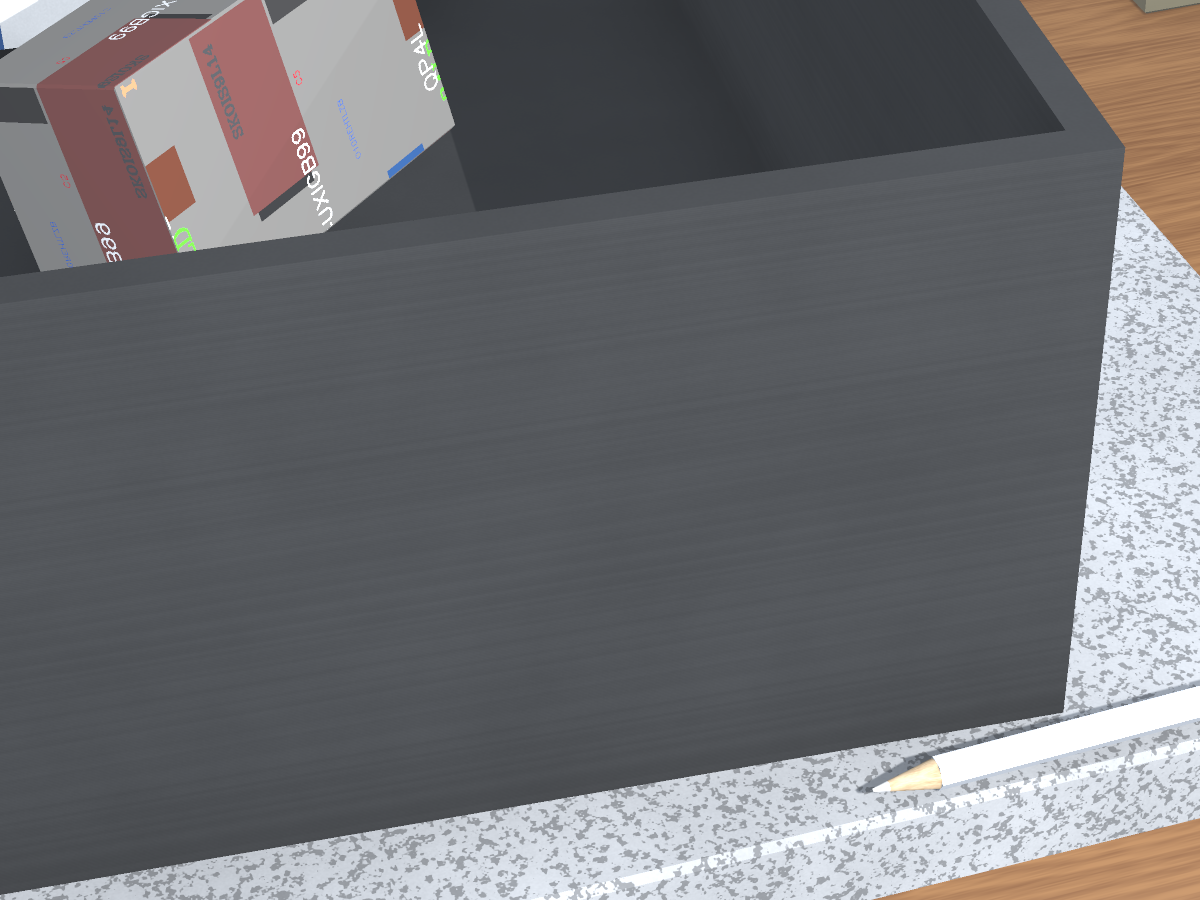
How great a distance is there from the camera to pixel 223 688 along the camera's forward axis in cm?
60.1

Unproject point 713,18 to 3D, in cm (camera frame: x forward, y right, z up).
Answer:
(91.2, 4.0, 15.3)

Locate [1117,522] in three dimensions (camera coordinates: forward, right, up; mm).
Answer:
(725, 146, -20)

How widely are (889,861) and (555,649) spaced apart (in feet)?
0.345

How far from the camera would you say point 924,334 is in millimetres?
581

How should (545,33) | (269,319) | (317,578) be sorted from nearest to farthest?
1. (269,319)
2. (317,578)
3. (545,33)

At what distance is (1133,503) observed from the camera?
73.1 centimetres

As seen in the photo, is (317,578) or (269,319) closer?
(269,319)

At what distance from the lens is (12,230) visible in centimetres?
85.8

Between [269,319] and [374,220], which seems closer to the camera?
[269,319]

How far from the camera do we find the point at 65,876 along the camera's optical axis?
627 millimetres

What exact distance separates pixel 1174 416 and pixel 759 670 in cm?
19.5

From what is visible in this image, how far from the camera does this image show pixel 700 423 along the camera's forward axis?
0.583 meters

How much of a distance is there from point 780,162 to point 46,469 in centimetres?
35.4

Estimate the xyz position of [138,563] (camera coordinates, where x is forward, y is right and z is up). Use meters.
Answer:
(0.574, -0.103, -0.025)

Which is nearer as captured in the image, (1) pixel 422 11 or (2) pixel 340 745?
(2) pixel 340 745

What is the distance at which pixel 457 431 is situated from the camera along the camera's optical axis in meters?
0.570

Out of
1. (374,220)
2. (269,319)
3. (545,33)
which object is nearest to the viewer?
(269,319)

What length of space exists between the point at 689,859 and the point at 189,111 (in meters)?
0.255

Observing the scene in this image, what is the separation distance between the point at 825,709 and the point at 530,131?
318mm

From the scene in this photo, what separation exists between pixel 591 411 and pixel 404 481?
0.147 feet

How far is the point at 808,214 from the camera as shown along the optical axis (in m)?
0.554

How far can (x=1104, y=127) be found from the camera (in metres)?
0.568
